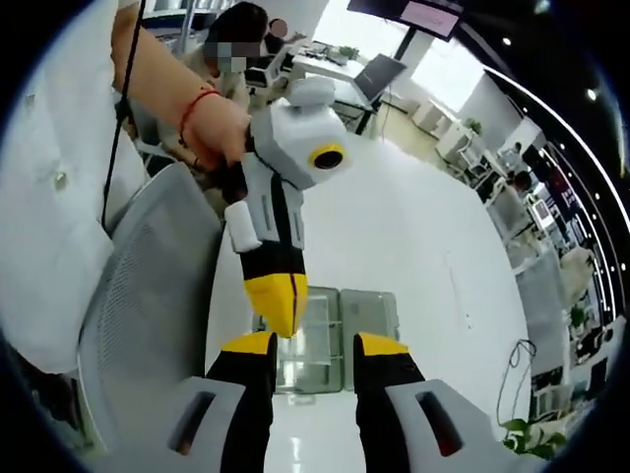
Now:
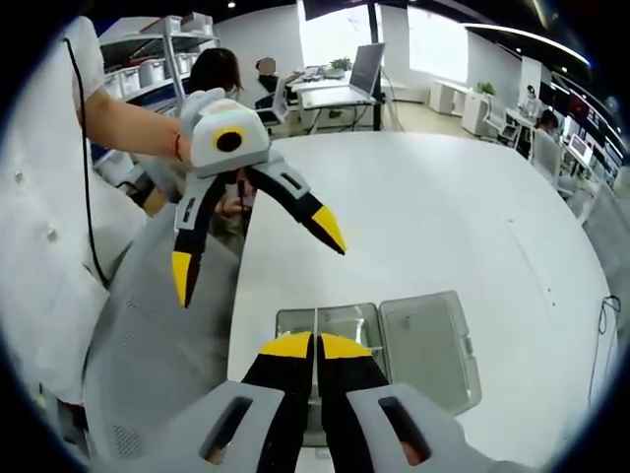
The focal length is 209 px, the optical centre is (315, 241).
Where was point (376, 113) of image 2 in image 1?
[365, 116]
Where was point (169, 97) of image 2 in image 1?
[174, 26]
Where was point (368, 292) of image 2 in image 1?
[329, 278]
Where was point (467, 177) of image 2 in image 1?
[425, 205]
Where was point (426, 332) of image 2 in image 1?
[369, 318]
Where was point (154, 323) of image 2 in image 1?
[146, 279]
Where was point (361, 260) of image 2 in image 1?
[327, 251]
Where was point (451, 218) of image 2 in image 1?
[402, 236]
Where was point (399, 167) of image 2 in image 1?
[372, 177]
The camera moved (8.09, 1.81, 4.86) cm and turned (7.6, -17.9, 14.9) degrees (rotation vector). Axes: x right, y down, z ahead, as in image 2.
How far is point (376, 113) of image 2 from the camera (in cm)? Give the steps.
In image 1: (365, 116)
Lens distortion: too large to triangulate
Depth by eye ~ 77.8 cm
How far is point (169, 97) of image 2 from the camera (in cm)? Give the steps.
In image 1: (174, 26)
Lens distortion: too large to triangulate
Depth by eye ~ 152.9 cm
